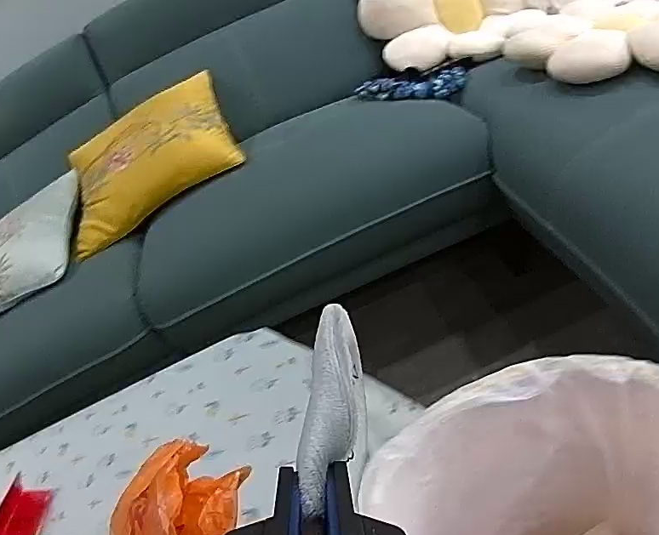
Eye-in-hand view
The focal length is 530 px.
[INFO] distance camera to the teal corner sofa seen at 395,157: 0.924 metres
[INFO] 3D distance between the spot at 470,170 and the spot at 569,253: 0.267 metres
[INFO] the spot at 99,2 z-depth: 1.353 metres
